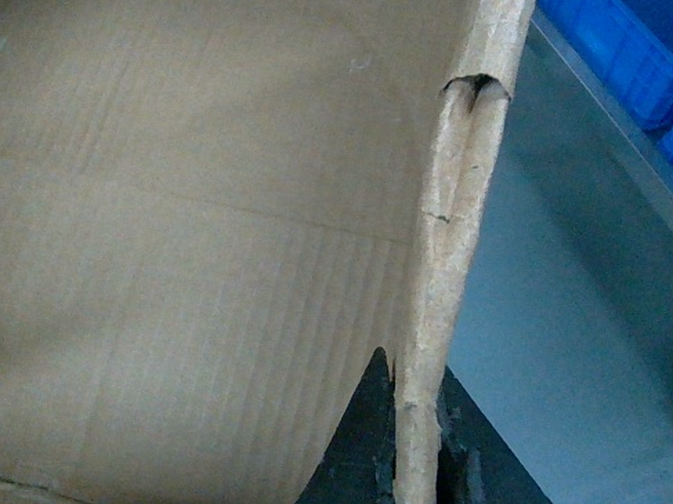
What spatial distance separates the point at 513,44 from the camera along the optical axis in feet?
0.258

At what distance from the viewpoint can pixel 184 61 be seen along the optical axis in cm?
30.0

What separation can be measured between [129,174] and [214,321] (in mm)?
90

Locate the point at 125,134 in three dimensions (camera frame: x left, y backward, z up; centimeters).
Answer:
(11.0, -29.0, 6.1)

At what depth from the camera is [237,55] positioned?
0.976 ft

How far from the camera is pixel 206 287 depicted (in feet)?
0.857

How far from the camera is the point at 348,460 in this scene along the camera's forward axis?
6.8cm

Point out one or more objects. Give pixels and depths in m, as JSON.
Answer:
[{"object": "steel-framed rack", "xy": [647, 160], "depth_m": 0.994}]

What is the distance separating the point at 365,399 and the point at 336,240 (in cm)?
18.8

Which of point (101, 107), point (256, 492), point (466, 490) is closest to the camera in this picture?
point (466, 490)

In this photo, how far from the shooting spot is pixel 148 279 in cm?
26.4

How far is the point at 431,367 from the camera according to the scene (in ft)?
0.245

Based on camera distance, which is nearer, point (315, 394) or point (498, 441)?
point (498, 441)

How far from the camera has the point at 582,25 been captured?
1079 millimetres

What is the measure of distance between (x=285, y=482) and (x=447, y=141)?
197 mm

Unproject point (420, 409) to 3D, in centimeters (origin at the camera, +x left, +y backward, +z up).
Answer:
(-1.1, -7.3, -2.1)

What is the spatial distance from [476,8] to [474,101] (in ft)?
0.049

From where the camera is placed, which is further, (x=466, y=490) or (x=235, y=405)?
(x=235, y=405)
